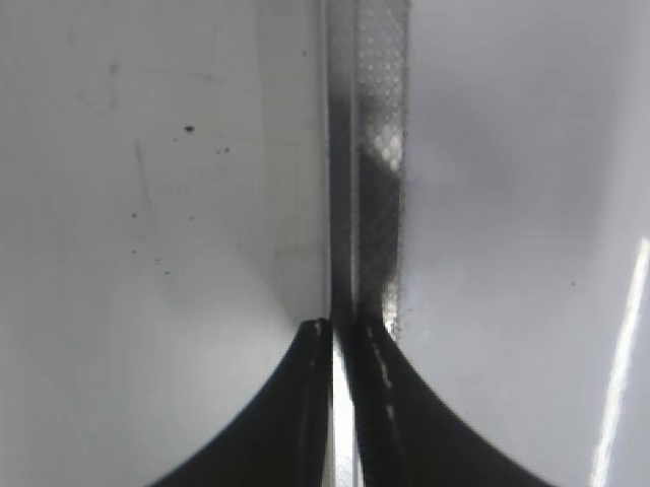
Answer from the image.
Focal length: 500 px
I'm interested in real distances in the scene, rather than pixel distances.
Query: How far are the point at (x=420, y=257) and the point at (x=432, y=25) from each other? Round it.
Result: Roughly 5 cm in a straight line.
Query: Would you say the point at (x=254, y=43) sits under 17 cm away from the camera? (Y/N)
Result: Y
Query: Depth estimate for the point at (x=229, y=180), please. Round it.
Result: Somewhere near 11 cm.
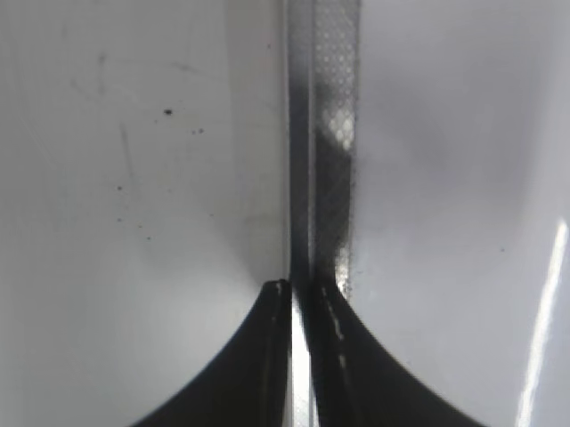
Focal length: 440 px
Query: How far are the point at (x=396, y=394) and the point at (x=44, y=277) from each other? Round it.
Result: Roughly 10 cm in a straight line.
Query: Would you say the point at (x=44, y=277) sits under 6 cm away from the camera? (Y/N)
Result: N
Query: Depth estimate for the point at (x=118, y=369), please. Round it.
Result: Somewhere near 13 cm.
